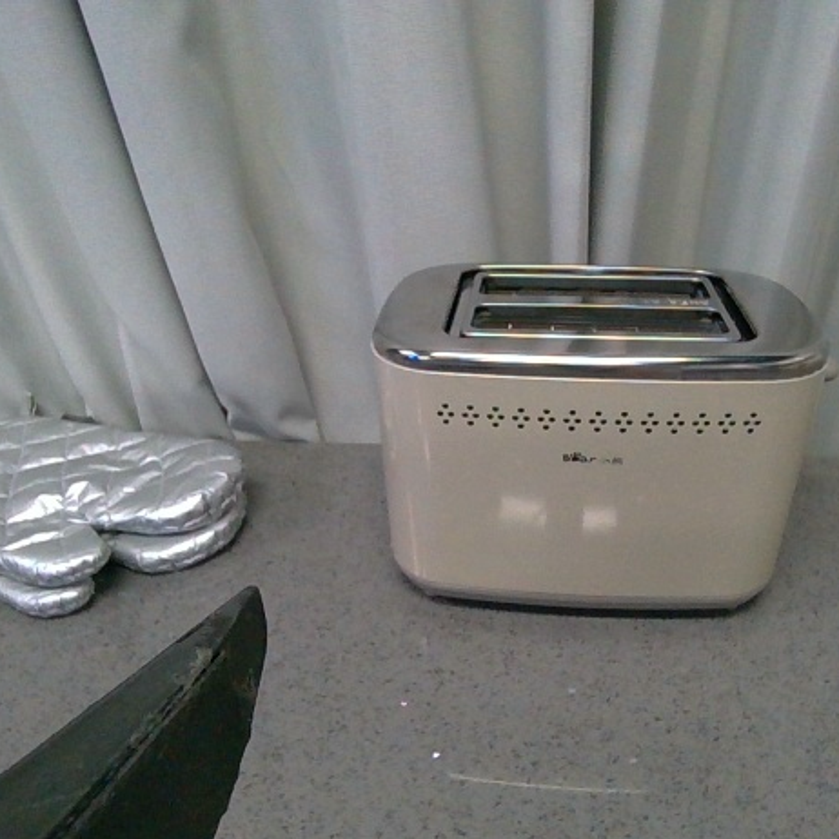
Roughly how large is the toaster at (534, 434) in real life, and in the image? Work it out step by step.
True size ≈ 23.5 cm
Endpoints: (382, 429), (805, 443)
Size in pixels = √((805 - 382)² + (443 - 429)²) = 423 px
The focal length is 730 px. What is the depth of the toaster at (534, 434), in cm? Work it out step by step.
Depth = focal length · true size / size in pixels = 730 · 23.5 / 423 = 40.6 cm
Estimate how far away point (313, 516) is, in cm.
56.2
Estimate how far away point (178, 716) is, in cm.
7.5
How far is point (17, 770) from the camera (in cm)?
6.6
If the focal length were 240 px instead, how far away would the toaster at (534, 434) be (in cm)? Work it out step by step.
Depth = focal length · true size / size in pixels = 240 · 23.5 / 423 = 13.3 cm
